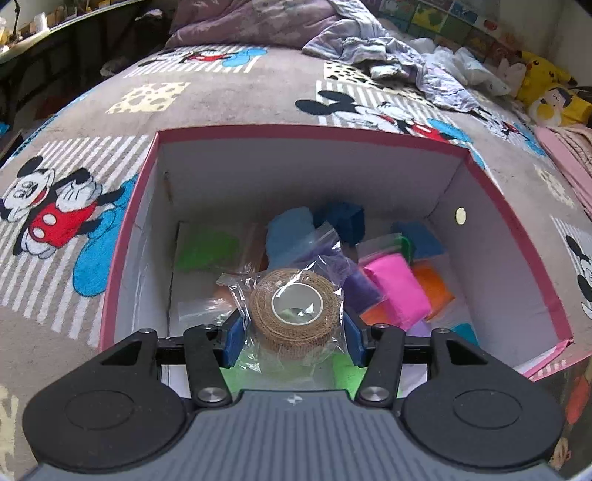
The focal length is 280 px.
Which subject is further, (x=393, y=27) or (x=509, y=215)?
(x=393, y=27)

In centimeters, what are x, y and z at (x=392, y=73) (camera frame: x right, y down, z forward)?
(24.7, -43.4, 56.5)

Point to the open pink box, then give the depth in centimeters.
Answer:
(310, 133), 19.3 centimeters

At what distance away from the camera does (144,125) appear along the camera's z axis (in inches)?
13.88

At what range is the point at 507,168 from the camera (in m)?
0.443

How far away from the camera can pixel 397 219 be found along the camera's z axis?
28.2cm

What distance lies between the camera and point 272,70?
537 millimetres

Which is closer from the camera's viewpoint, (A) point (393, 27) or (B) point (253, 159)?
(B) point (253, 159)

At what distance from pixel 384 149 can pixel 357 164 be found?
2.6cm

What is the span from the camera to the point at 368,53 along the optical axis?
0.611 metres

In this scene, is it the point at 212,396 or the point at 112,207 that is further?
the point at 112,207

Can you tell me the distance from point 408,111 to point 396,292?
18.77 inches

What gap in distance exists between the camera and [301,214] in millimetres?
218

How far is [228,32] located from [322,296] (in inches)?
34.71

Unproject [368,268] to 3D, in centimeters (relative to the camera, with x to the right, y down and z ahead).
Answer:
(5.2, 1.5, 18.7)

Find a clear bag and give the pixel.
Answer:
(296, 305)

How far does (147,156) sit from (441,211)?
11.08 inches

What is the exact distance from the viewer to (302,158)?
20.8cm

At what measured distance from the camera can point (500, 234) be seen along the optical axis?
18.8 centimetres
